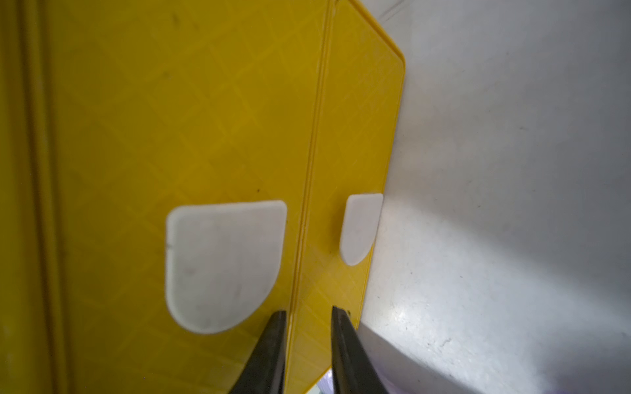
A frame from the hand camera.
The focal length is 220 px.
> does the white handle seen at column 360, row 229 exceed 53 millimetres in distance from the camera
yes
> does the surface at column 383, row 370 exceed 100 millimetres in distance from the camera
yes
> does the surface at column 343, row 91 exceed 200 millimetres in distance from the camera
no
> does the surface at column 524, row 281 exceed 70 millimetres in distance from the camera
yes
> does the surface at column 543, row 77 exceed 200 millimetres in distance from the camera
no
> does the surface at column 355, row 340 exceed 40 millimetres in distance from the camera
yes
